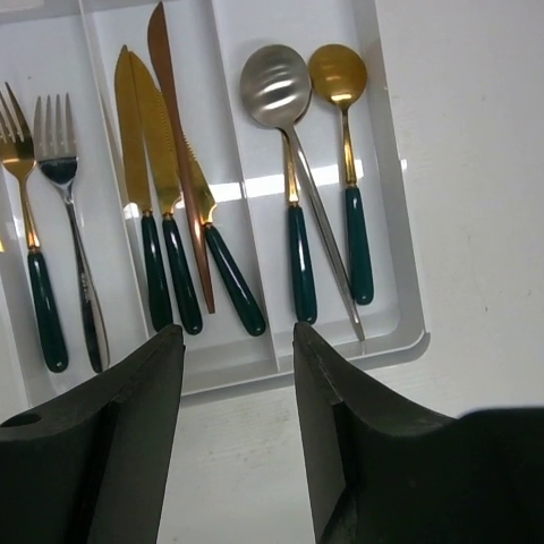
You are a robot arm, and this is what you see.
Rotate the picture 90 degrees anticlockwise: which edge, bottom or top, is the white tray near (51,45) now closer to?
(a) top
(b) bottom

b

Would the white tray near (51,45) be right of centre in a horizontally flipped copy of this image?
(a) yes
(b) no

a

